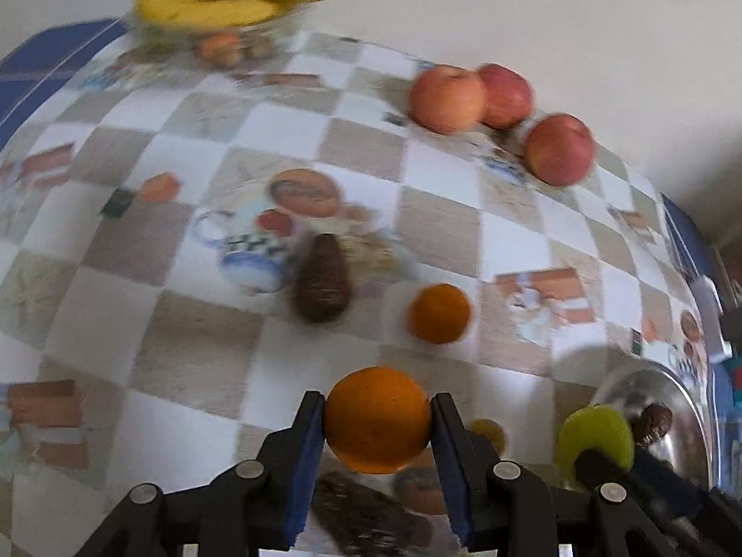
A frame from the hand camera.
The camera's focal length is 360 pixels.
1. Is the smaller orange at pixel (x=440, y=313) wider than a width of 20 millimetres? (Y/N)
Y
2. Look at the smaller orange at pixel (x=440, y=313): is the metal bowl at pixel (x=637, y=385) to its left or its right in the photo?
right
